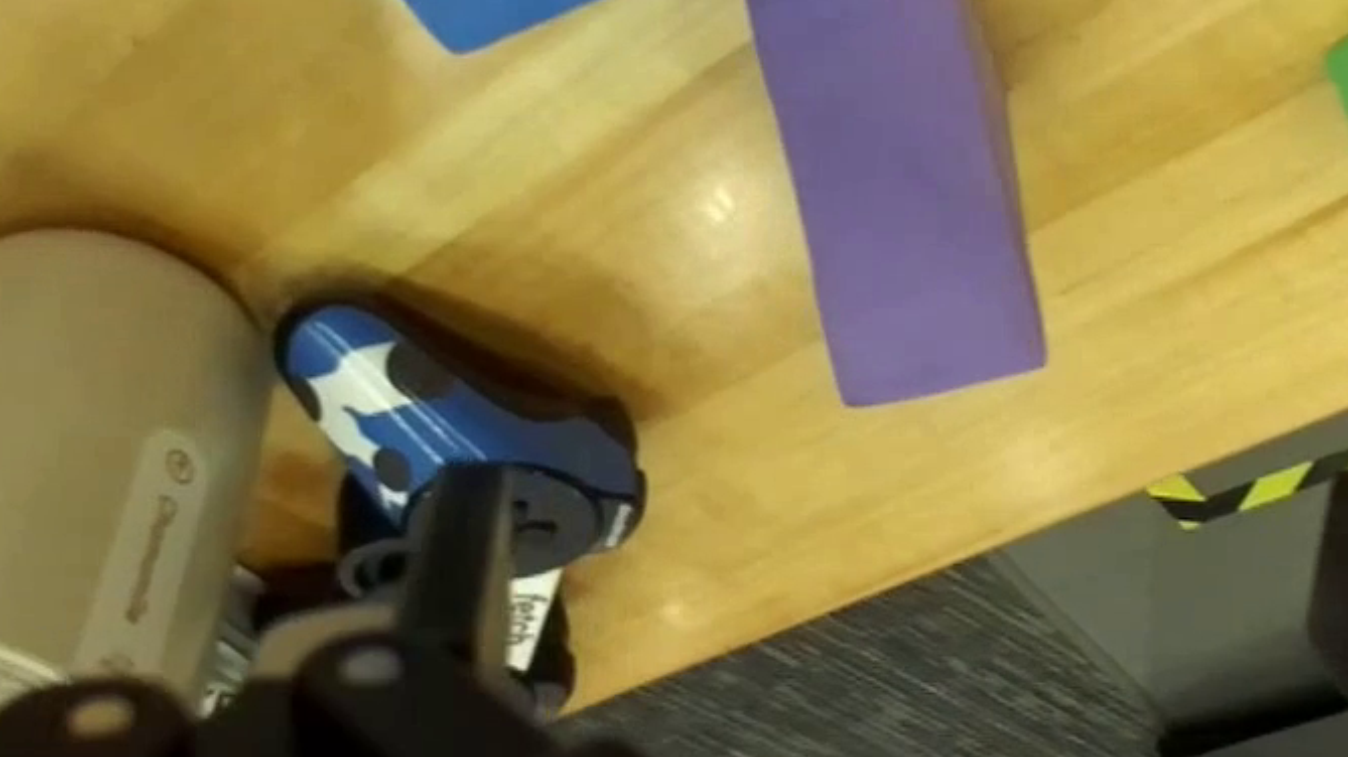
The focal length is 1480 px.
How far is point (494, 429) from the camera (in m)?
0.336
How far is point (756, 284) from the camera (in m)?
0.347
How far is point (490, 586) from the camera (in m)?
0.129
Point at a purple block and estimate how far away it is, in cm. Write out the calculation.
Position in the image: (857, 1)
Edge pixels: (779, 119), (992, 67)
Size in pixels = √((992 − 779)² + (119 − 67)²) = 219 px
Actual size ≈ 3.7 cm
Distance = focal length × actual size ÷ size in pixels = 1480 × 3.7 ÷ 219 = 25.0 cm
